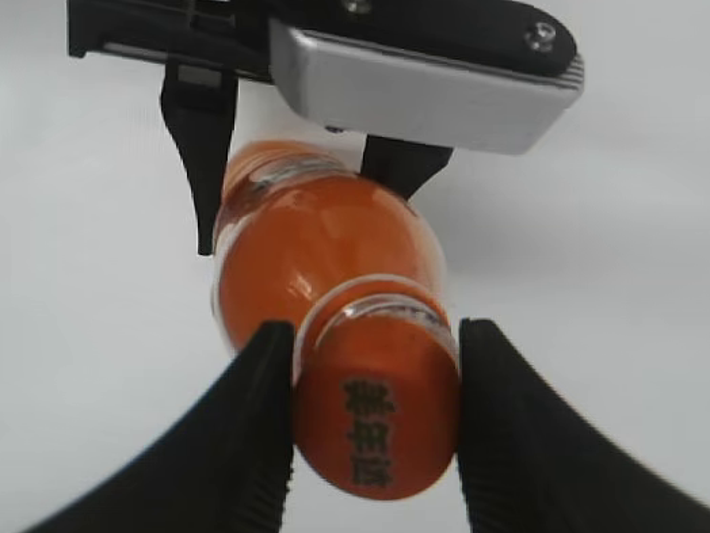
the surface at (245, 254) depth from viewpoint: 16.3 cm
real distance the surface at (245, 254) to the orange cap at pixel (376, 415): 6.9 cm
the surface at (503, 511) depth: 8.7 cm
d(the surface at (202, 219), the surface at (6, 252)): 14.1 cm
